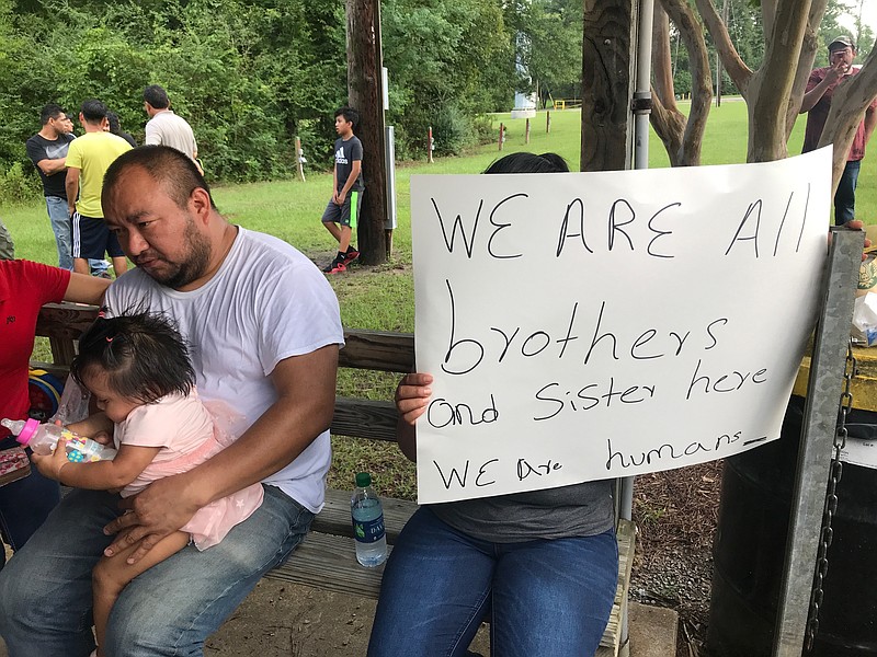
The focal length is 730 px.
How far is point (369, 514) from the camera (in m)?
2.06
